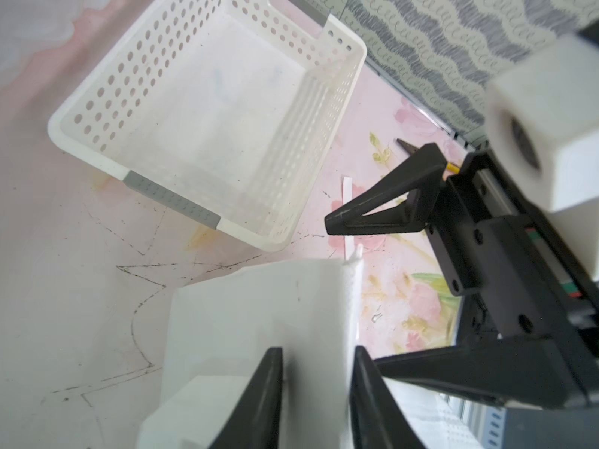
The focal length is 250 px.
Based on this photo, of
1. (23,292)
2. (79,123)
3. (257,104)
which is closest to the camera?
(79,123)

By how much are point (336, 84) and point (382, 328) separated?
347mm

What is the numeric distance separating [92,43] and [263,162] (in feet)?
0.758

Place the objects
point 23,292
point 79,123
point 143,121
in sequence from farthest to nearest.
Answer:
point 143,121
point 23,292
point 79,123

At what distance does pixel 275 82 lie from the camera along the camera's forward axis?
37.0 cm

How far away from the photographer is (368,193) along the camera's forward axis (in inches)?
5.89

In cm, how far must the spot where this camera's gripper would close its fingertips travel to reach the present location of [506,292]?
9.1

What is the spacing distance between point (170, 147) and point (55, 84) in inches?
5.01

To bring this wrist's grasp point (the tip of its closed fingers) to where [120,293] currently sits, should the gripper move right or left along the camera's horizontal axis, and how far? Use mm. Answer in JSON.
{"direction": "left", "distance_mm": 186}

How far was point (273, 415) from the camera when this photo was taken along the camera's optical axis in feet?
0.257

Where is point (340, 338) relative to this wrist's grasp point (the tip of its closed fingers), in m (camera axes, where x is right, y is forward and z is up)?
(0.006, -0.019, 0.016)

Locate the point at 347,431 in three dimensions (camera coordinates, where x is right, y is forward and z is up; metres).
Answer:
(0.015, 0.077, -0.059)

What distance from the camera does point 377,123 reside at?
41.9 cm

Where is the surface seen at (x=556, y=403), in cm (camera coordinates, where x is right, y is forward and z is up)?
(8.6, 7.9, -5.6)

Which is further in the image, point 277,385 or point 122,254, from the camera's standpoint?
point 122,254

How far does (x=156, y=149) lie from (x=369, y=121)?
316 millimetres

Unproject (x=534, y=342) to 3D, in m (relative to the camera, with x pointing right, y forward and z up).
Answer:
(0.086, 0.088, -0.040)

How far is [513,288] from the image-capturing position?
10.5cm

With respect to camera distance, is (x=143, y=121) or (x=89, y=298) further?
(x=143, y=121)

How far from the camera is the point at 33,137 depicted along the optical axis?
273 millimetres

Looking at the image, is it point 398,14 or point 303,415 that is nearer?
point 303,415

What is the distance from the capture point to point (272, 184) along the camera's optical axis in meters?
0.340

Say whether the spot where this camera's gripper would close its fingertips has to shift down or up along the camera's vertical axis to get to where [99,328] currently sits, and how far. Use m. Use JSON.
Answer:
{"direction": "down", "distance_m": 0.046}

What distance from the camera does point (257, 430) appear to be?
6.5cm

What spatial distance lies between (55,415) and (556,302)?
36.8 cm

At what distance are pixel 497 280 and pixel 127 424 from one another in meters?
0.326

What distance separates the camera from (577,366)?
81mm
